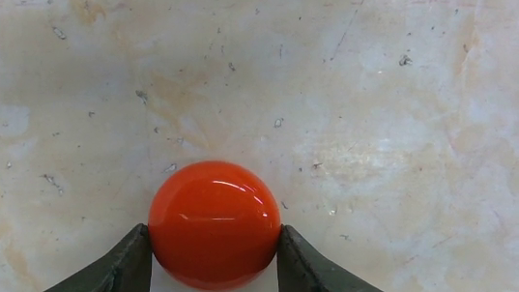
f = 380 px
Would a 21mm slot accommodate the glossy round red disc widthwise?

No

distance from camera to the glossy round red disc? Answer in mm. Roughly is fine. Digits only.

130

